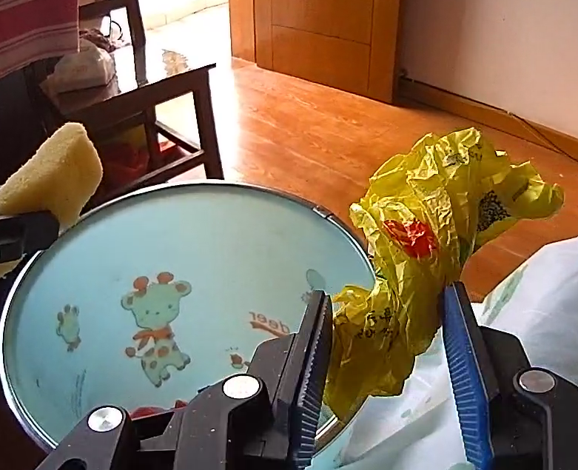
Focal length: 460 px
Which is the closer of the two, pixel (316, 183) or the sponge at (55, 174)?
the sponge at (55, 174)
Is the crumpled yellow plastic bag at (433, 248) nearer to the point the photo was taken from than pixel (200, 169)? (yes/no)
yes
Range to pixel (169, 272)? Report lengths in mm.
approximately 357 mm
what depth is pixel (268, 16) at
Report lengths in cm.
approximately 199.6 cm
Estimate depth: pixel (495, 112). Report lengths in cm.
approximately 157.8 cm
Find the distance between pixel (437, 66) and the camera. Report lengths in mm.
approximately 1668 mm
